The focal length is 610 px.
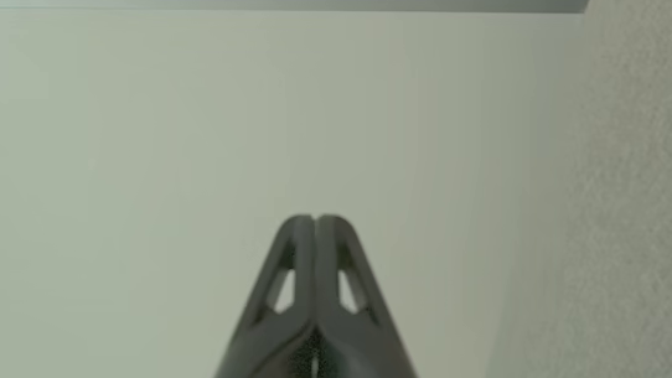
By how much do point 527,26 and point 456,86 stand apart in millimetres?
98

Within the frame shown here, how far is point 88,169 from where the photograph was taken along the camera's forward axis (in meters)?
0.785

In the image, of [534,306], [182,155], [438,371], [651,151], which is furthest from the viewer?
[438,371]

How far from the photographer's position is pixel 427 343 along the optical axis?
96.9cm

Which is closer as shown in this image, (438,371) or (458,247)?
(458,247)

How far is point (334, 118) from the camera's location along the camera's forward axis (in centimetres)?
73.5

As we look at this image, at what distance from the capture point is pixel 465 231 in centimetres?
83.5

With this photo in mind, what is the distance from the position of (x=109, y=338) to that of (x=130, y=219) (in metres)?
0.262

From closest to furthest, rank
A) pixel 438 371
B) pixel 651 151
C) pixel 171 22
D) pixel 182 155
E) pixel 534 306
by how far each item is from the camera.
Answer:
pixel 651 151 < pixel 534 306 < pixel 171 22 < pixel 182 155 < pixel 438 371

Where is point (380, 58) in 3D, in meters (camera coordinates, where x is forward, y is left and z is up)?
(0.689, -0.049, 0.148)

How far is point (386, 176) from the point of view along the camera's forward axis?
0.785 meters

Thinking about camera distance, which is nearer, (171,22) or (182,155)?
(171,22)

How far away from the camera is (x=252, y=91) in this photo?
71.6 cm

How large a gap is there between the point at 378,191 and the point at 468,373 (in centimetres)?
41.1

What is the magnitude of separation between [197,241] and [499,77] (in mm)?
455

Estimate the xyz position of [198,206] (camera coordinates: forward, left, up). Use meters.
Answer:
(0.817, 0.184, -0.022)

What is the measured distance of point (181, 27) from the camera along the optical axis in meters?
0.671

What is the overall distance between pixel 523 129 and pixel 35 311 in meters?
0.773

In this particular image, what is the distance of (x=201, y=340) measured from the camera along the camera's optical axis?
0.976 meters

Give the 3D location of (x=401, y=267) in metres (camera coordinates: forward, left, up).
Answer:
(0.878, -0.094, -0.111)

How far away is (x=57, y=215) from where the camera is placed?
83.0 cm

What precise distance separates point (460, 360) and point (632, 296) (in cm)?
77.4

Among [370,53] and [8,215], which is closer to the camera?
[370,53]
